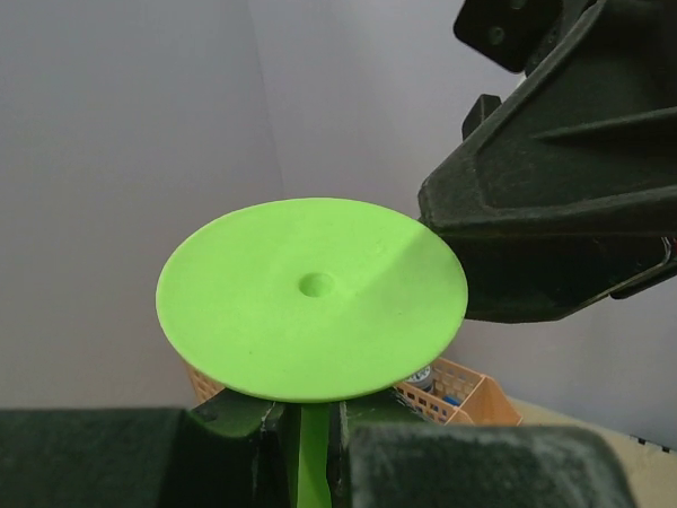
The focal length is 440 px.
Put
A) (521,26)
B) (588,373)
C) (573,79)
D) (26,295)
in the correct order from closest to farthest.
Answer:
1. (573,79)
2. (521,26)
3. (26,295)
4. (588,373)

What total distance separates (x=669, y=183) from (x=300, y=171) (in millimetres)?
773

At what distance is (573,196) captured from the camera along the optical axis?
9.5cm

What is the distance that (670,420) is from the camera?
2.025 ft

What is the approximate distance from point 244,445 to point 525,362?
76.9cm

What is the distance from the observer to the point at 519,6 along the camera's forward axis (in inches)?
7.61

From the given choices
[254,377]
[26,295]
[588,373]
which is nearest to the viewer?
[254,377]

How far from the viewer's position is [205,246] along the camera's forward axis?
0.12m

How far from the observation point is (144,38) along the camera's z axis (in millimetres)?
617

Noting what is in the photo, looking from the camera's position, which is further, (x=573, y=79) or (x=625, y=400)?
(x=625, y=400)

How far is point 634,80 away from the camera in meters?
0.12

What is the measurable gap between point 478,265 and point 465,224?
61 millimetres

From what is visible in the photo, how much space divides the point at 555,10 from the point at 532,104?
0.12 meters

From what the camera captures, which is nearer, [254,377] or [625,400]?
[254,377]

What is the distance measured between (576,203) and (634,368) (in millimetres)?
669

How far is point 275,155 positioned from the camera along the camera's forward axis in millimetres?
861

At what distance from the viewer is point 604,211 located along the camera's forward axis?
0.299ft

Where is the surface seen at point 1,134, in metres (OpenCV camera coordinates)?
(-0.386, -0.136, 0.504)

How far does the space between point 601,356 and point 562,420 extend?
0.13 metres

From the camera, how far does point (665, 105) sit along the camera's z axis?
0.12 meters

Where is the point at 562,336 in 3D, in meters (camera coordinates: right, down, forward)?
(0.344, 0.127, 0.664)

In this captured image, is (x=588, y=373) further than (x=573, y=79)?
Yes

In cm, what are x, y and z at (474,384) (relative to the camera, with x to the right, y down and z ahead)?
(21.0, 20.1, 67.1)
